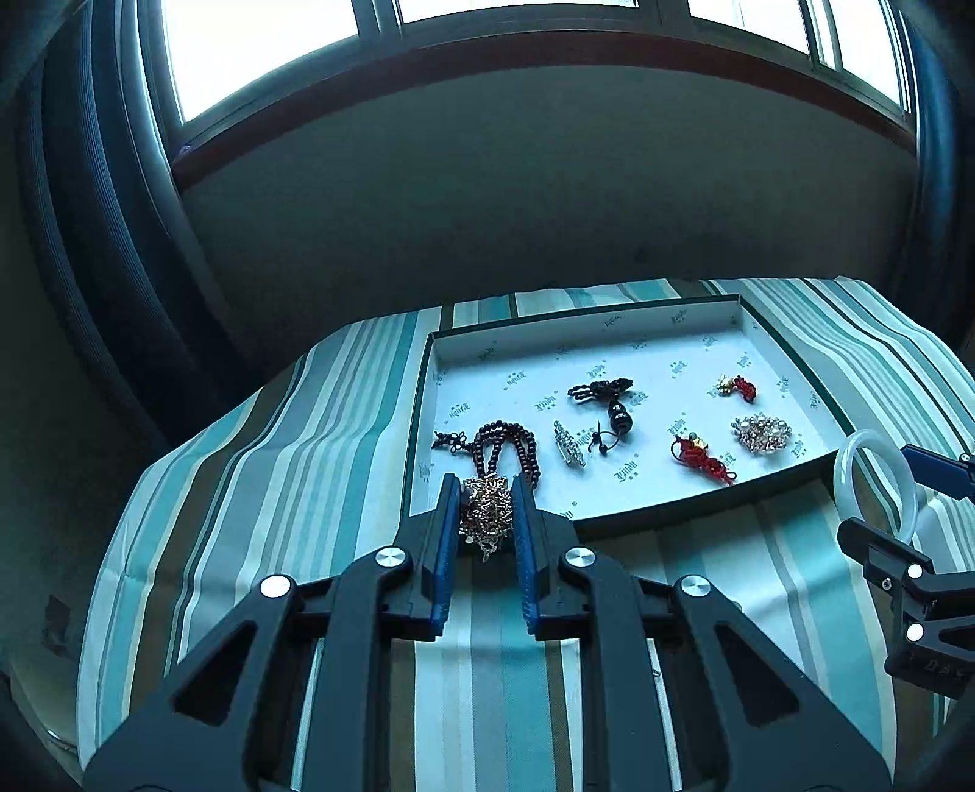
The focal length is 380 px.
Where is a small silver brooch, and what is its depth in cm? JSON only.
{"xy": [570, 443], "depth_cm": 26.3}
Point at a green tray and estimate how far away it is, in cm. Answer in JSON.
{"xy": [784, 482], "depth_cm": 19.0}
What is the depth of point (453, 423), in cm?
31.5
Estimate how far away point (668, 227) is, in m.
0.642
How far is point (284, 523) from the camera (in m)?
0.263
